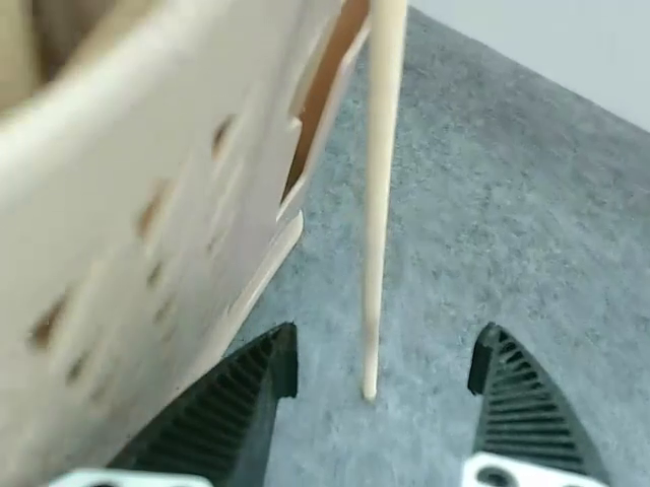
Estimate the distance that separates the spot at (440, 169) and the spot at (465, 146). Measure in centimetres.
3.0 centimetres

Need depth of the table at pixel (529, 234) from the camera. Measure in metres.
0.256 metres

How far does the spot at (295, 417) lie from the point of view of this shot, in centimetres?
17.4 centimetres

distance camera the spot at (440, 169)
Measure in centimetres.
26.3 centimetres

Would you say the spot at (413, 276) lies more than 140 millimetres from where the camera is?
yes

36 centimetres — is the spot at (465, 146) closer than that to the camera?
yes

